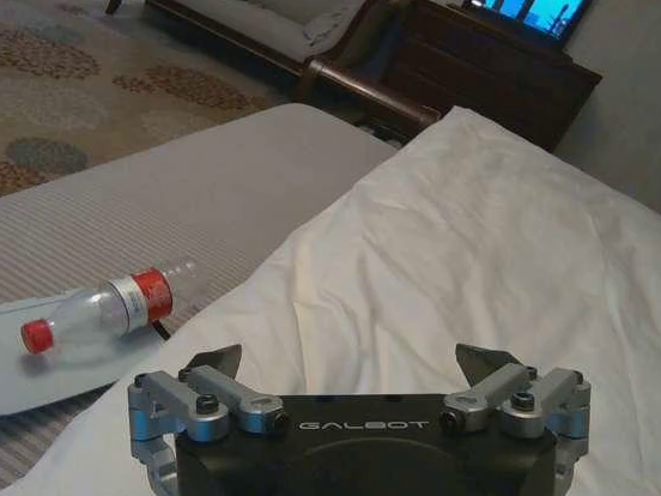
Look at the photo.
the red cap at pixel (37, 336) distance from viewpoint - 1.5 feet
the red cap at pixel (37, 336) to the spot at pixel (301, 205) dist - 2.0 feet
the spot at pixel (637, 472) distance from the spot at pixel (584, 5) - 10.3 feet
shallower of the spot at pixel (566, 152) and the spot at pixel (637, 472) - the spot at pixel (637, 472)
